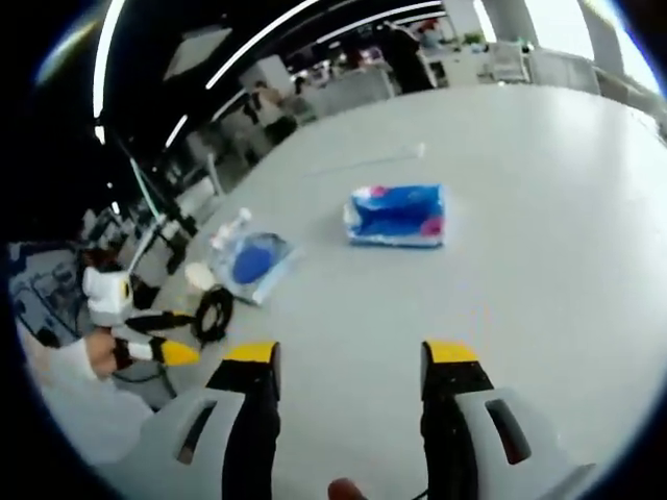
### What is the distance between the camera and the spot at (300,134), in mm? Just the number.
949

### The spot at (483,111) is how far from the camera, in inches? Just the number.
16.6

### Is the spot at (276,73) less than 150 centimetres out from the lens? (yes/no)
No

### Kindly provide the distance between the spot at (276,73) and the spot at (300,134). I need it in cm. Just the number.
372.3

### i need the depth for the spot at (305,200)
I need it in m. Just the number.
0.442

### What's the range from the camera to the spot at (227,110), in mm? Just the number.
3558

